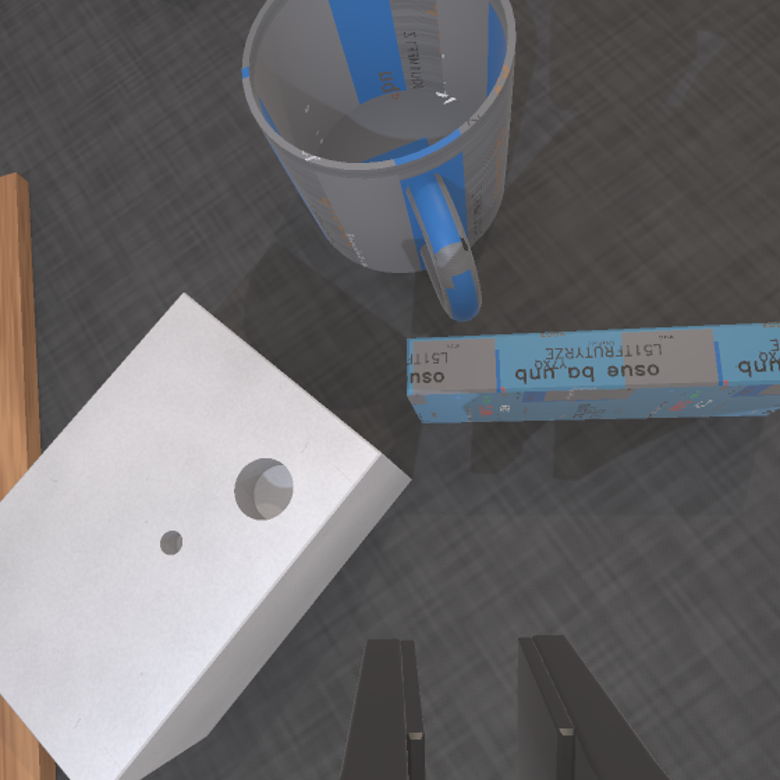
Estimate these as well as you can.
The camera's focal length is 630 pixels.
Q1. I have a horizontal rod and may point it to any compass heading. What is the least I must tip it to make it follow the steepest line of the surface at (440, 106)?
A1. ~0°.

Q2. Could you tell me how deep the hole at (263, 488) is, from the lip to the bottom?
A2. ~1.2 cm.

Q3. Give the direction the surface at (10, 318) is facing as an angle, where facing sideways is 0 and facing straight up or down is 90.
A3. ~90°.

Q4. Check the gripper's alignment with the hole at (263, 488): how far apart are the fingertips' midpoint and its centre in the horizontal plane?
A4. ~5.9 cm.

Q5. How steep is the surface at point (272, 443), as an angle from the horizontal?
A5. ~0°.

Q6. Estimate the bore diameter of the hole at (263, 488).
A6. ~1.4 cm.

